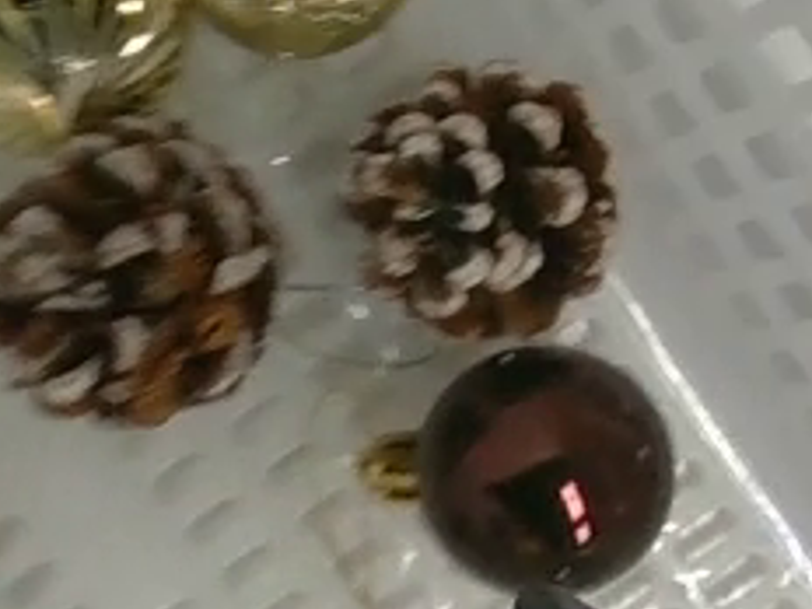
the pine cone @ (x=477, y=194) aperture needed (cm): 3.7
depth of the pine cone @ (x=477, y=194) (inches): 7.1
